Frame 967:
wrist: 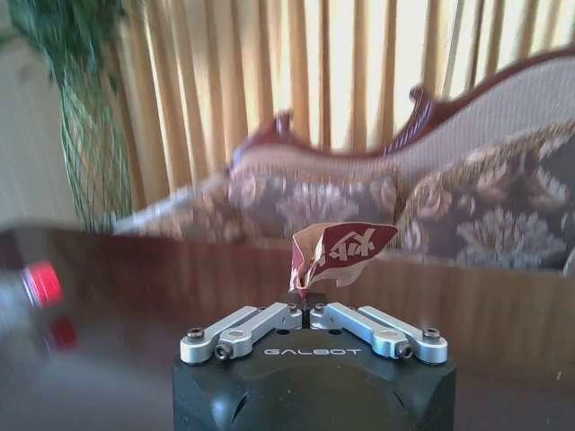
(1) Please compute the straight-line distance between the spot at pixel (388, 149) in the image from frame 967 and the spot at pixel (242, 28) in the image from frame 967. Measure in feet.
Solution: approx. 3.9 feet
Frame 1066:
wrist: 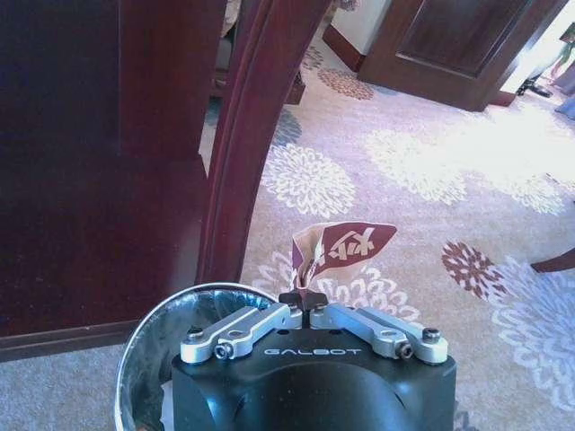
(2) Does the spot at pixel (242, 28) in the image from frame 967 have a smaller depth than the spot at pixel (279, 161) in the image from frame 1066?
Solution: no
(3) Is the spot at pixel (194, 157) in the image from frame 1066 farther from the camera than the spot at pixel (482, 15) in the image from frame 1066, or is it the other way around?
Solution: the spot at pixel (482, 15) in the image from frame 1066
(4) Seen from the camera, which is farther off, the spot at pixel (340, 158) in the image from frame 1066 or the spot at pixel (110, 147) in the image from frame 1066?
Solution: the spot at pixel (340, 158) in the image from frame 1066
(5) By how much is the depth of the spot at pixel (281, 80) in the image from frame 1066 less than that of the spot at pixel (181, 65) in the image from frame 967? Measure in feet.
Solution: 5.9 feet
